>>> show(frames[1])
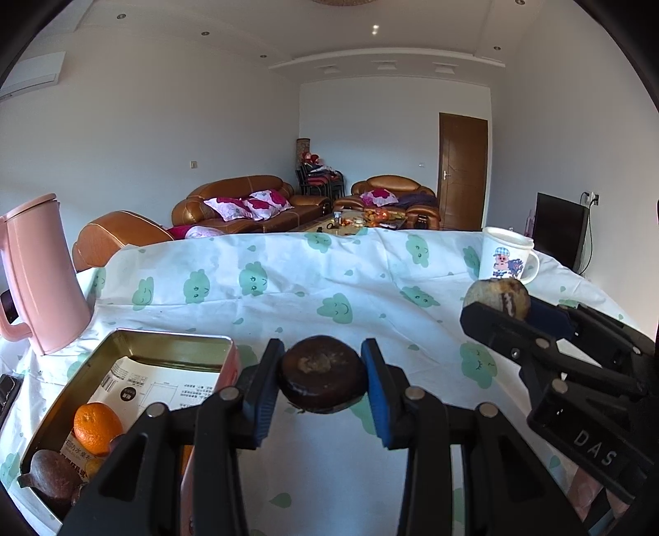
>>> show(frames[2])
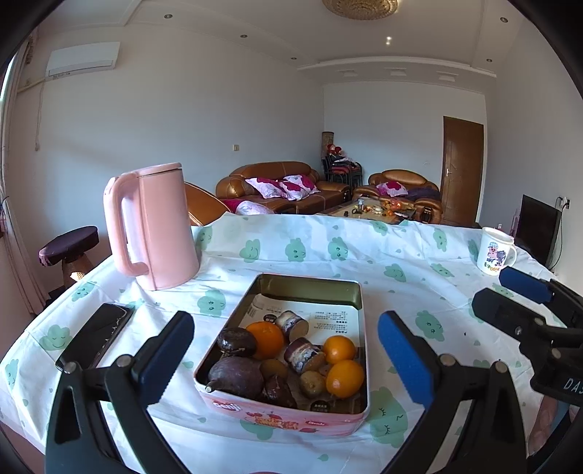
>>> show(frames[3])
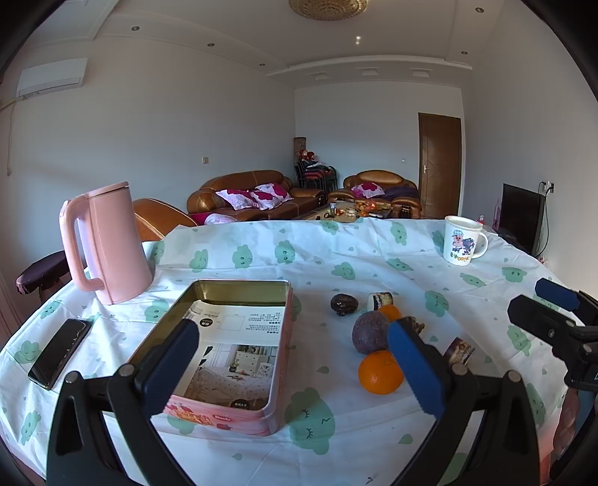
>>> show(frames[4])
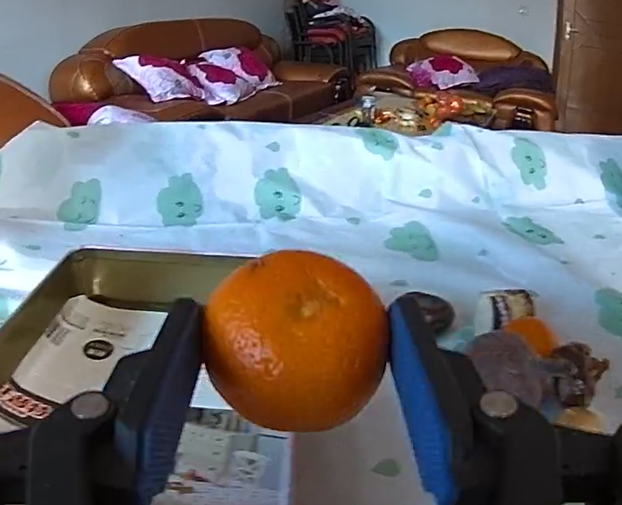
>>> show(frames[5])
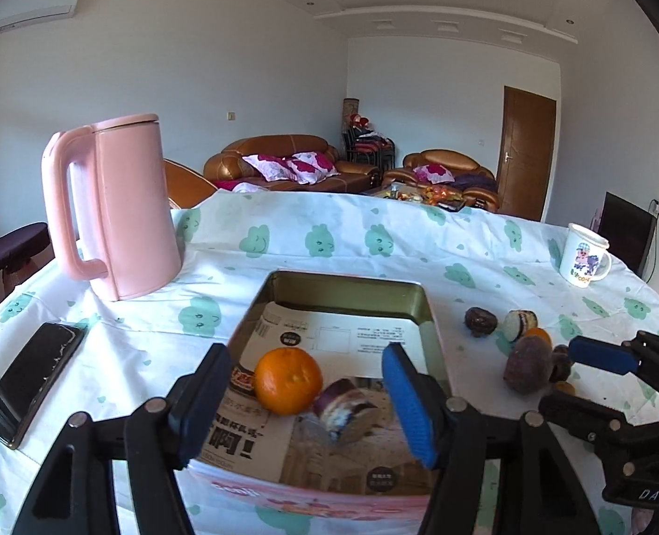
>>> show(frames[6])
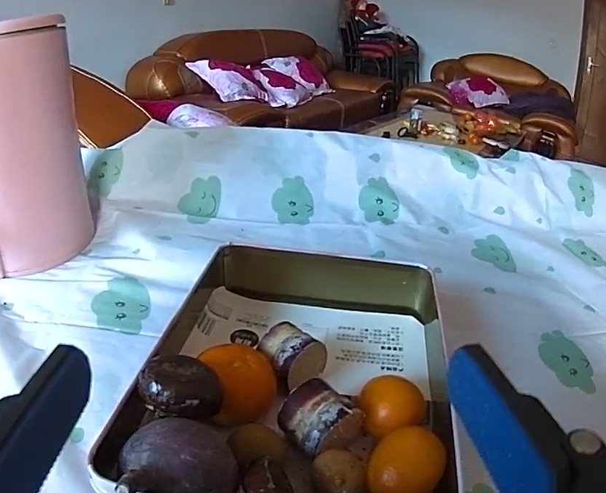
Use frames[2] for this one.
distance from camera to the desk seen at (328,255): 471mm
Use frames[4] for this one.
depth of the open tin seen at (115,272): 304mm
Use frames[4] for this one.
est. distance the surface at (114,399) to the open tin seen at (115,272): 241mm
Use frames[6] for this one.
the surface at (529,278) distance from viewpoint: 377mm
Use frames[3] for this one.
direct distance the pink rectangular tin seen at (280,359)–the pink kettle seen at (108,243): 357mm
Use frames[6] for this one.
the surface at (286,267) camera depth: 317mm
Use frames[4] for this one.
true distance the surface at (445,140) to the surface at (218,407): 383mm
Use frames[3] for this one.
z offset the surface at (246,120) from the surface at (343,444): 3102mm
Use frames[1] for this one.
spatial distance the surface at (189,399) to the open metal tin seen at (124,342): 104mm
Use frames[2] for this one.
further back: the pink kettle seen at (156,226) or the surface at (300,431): The pink kettle seen at (156,226)
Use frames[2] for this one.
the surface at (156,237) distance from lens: 332mm
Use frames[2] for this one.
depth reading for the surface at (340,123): 4222mm
